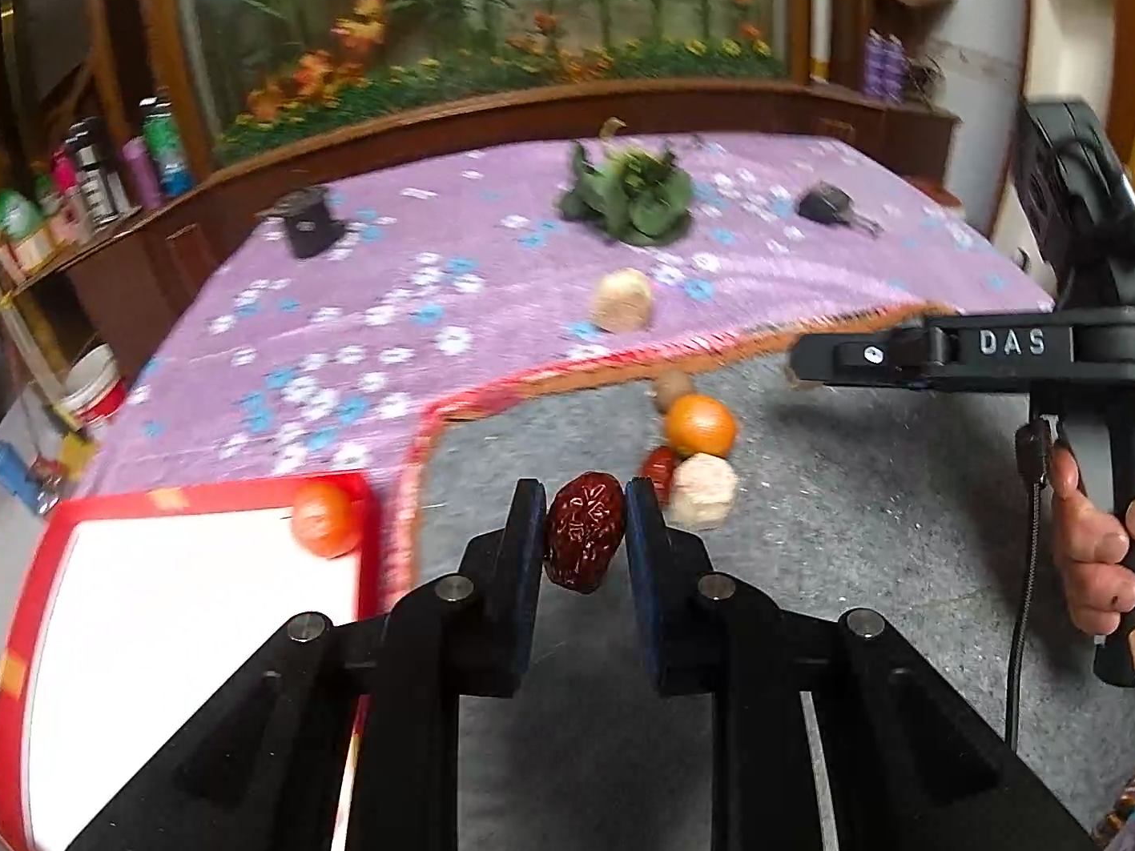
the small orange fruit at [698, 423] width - 3 cm
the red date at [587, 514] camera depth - 11 cm
